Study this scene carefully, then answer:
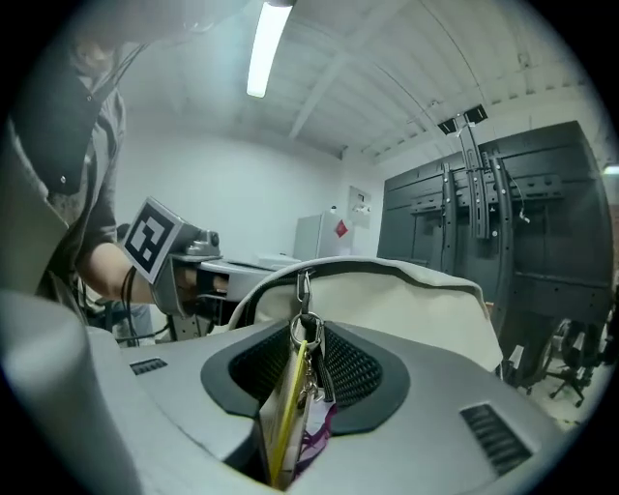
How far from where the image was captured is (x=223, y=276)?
152 mm

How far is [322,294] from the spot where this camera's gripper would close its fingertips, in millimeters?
29

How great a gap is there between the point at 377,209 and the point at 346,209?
0.81 metres

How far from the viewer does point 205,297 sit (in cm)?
15.1

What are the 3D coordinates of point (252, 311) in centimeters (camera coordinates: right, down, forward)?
(-5.3, 6.2, 12.8)

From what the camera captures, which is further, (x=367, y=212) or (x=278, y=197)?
(x=367, y=212)

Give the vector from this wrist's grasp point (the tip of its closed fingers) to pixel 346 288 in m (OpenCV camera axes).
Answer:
(0.041, -0.015, 0.021)

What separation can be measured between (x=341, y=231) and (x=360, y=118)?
192.3 centimetres

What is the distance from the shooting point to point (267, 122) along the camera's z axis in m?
2.08

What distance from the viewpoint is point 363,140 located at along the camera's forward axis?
92.88 inches

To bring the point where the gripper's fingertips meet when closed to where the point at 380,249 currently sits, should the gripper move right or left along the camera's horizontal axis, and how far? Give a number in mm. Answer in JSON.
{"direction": "right", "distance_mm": 596}

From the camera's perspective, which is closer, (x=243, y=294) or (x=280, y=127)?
(x=243, y=294)

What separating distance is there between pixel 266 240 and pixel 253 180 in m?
0.98

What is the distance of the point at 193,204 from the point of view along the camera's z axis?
1785 millimetres

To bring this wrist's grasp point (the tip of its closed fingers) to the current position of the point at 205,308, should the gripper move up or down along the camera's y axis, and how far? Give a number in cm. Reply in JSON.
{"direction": "down", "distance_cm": 2.7}

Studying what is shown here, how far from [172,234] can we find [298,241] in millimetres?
2137

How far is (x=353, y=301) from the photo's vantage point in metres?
0.13

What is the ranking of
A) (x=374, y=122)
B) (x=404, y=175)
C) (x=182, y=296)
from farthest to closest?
(x=374, y=122) > (x=404, y=175) > (x=182, y=296)

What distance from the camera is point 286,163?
2299 mm

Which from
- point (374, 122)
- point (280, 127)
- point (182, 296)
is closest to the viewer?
point (182, 296)

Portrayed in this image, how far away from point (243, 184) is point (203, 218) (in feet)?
2.60

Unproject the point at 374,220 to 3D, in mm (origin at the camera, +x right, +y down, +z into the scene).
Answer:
(1332, -526, 2795)

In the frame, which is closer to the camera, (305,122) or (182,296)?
(182,296)

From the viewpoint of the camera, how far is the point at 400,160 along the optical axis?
8.260ft

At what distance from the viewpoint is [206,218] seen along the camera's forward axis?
1.87 meters

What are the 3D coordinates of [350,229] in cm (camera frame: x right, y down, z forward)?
(58.8, -24.4, 201.9)

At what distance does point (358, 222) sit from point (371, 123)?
178.0 cm
